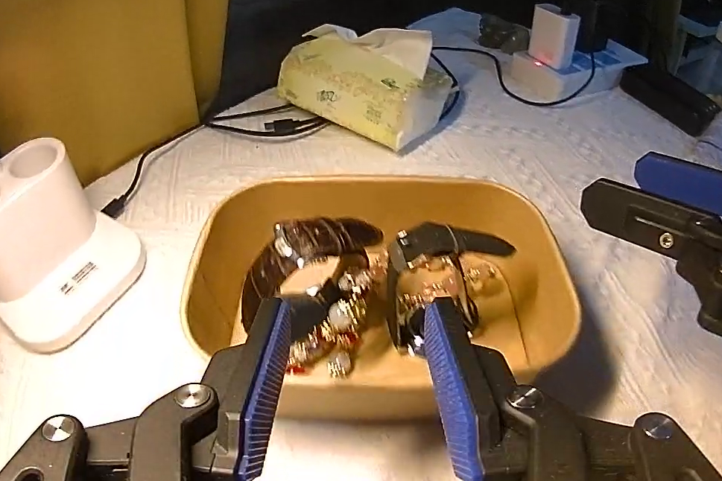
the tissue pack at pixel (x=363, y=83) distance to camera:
33.1 centimeters
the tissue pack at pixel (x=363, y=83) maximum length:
12.5 centimeters
